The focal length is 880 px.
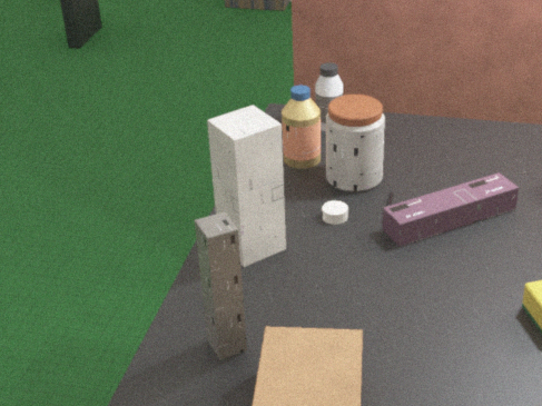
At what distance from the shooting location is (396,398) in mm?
989

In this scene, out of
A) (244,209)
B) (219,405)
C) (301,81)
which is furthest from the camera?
(301,81)

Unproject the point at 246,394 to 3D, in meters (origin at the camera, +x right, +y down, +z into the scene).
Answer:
(-0.028, 0.219, 1.006)

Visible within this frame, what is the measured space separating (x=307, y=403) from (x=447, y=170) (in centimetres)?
60.7

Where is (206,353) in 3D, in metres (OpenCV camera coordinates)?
(-0.078, 0.182, 1.066)

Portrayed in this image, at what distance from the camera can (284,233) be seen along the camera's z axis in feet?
4.006

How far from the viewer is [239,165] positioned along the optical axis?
1.121 meters

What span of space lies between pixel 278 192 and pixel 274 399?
34.7cm

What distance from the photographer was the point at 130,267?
2505mm

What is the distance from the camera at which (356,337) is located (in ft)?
3.231

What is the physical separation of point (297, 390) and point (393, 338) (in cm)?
19.9

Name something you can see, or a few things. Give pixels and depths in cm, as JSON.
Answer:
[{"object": "jar", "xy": [354, 142], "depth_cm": 130.2}, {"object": "box", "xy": [249, 179], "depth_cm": 114.2}, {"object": "bottle", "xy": [301, 129], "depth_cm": 138.2}]

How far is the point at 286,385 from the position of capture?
3.042ft

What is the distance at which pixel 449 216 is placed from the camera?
1244mm

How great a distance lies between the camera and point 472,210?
4.131ft

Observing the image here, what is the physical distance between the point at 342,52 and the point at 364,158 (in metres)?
0.541

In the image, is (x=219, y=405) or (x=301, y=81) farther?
(x=301, y=81)

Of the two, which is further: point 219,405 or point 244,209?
point 244,209
